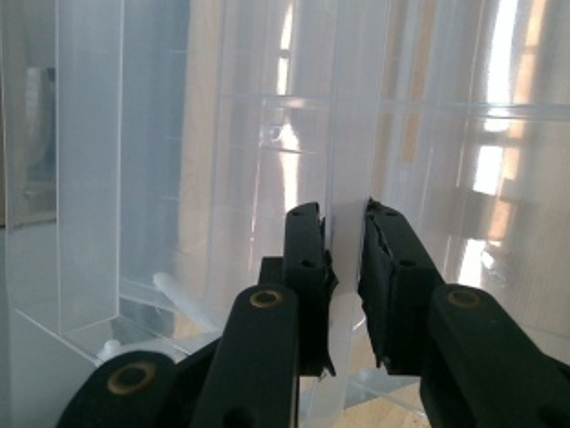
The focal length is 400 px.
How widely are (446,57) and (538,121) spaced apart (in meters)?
0.066

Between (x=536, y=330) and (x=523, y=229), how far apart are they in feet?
0.205

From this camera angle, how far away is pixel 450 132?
0.244 meters

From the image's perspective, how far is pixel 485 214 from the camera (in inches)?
9.64

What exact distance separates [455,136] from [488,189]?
0.128ft

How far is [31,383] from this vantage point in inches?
49.30

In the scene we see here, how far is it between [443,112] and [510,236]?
0.088 metres

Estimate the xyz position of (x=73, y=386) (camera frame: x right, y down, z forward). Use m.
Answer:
(-0.714, 0.586, 1.365)

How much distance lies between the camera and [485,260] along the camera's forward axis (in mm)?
248

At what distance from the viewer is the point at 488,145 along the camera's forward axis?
240mm

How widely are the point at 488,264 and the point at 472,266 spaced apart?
0.010m

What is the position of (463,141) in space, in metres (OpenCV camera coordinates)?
(0.112, -0.045, 0.244)

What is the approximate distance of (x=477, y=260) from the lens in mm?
251

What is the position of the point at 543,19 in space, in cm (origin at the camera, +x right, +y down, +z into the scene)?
(14.6, -11.0, 21.7)

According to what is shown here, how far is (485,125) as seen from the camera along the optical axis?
0.239m

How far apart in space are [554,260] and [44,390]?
150.5 centimetres

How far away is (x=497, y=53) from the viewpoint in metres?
0.231

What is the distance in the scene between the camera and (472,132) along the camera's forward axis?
0.797ft
